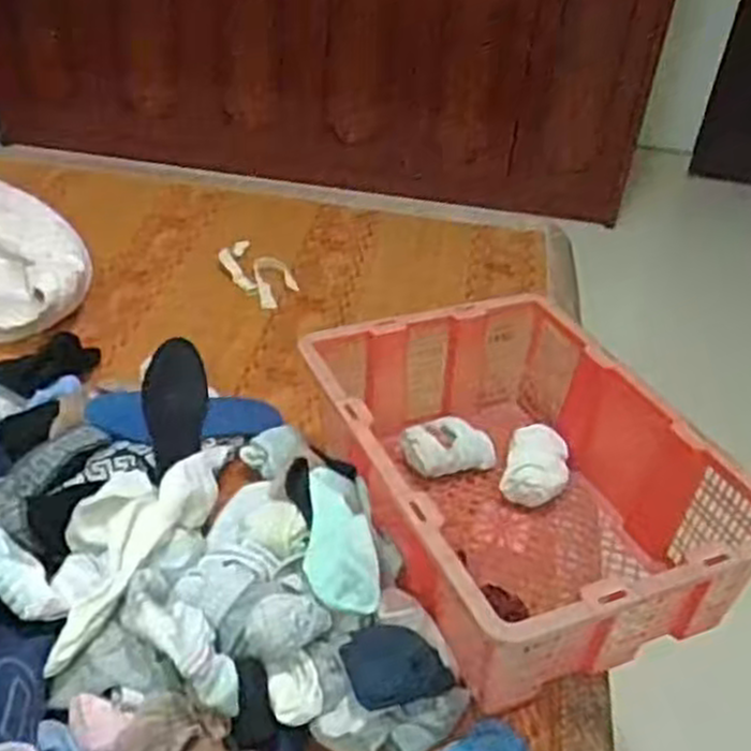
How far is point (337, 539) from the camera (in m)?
0.862
